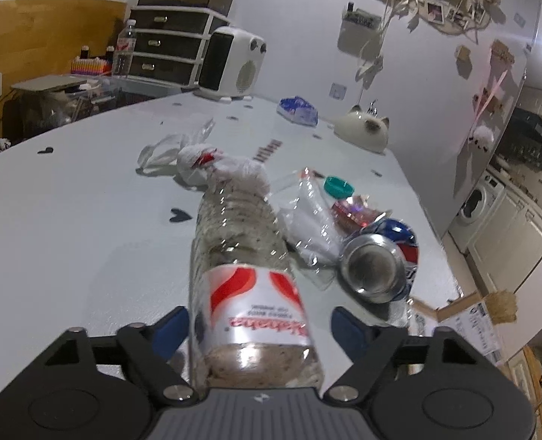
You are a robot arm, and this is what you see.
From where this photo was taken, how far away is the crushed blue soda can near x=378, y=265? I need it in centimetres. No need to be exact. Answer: 24
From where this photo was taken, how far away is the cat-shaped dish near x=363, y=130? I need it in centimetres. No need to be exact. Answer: 79
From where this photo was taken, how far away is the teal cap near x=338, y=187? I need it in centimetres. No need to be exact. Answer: 45
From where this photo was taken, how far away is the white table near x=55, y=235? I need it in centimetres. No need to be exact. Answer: 20
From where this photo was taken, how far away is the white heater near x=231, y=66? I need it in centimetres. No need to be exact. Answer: 72
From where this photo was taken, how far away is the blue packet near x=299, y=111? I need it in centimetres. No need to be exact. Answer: 78
